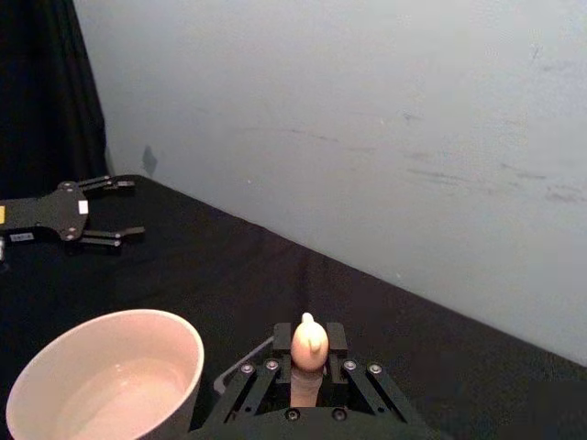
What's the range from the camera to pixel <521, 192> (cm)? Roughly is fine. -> Approx. 36 centimeters
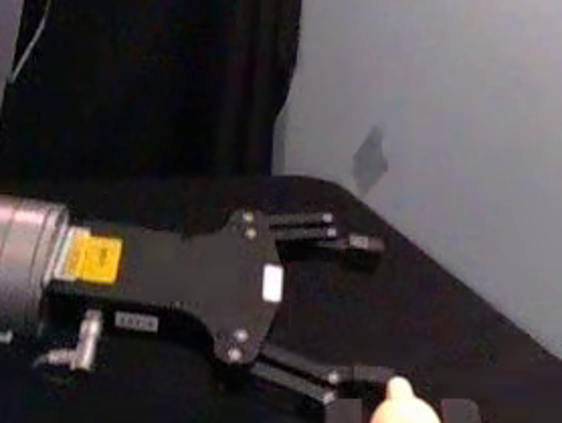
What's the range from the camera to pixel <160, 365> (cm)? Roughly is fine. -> Approx. 53 centimeters
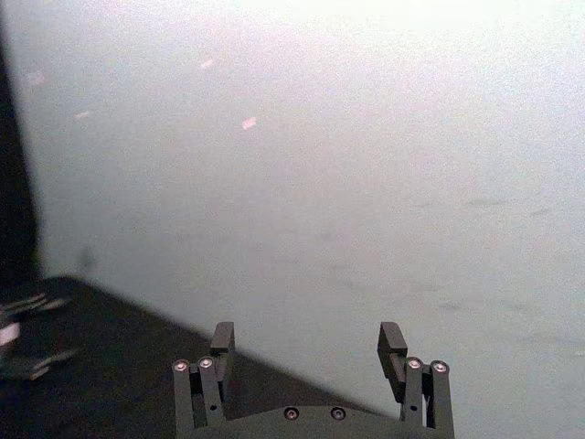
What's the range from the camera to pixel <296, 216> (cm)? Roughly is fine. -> Approx. 49 centimeters
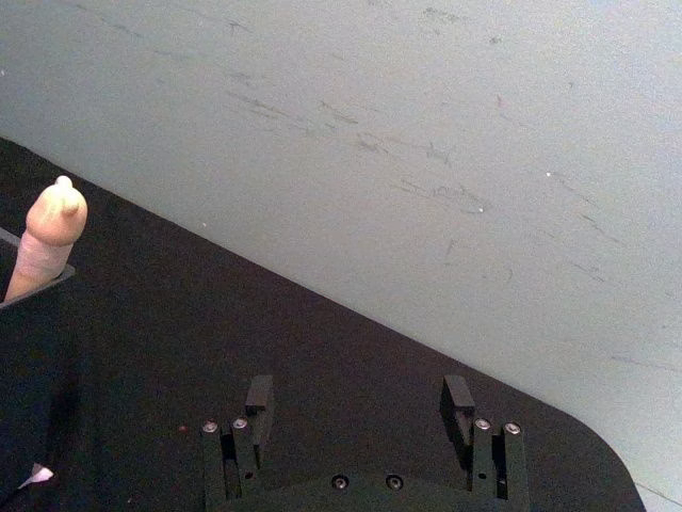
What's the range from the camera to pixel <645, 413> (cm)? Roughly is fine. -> Approx. 40 centimeters
